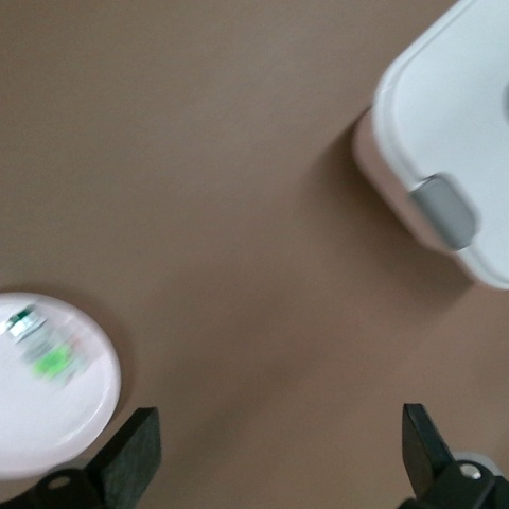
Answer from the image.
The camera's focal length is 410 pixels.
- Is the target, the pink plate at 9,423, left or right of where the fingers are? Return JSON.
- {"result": "left"}
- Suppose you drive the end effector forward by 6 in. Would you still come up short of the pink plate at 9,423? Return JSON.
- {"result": true}
